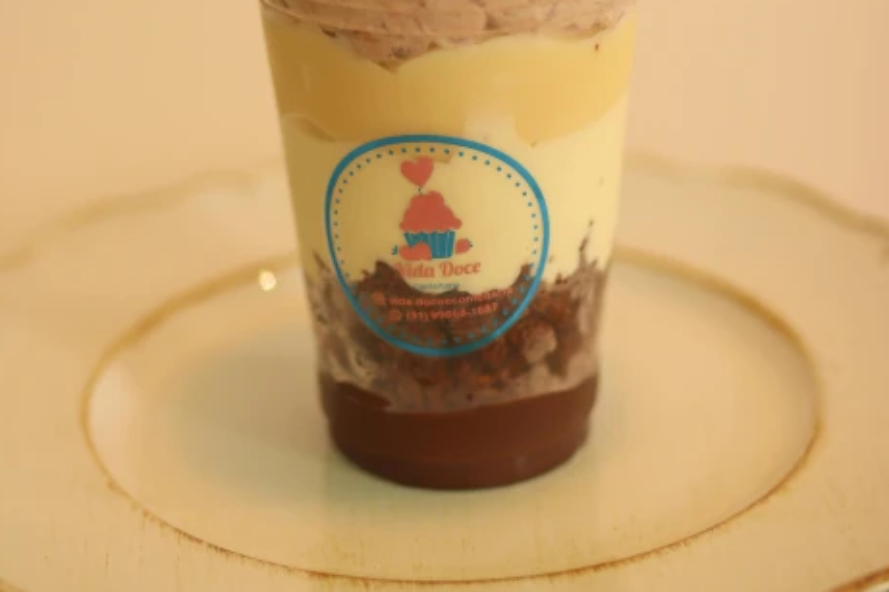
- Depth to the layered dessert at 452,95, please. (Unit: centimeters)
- 44.3 cm
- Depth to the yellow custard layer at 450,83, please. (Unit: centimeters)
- 44.2 cm
